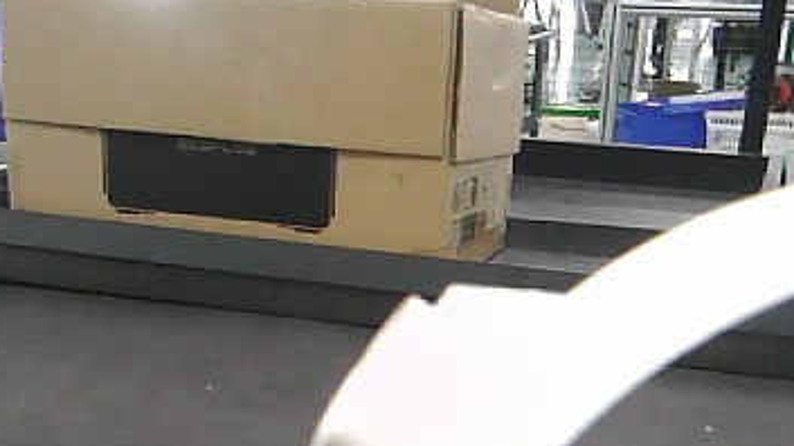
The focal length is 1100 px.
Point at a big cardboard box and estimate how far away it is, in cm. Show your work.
Position in the image: (266, 116)
Edges: (2, 95), (518, 134)
Span in pixels = sqrt((518 - 2)^2 + (134 - 95)^2) = 517 px
True span: about 50.9 cm
Distance from the camera = focal length * true span / span in pixels = 1100 * 50.9 / 517 = 108.3 cm
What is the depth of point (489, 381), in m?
0.102
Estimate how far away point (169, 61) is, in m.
1.018
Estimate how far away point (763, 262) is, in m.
0.099
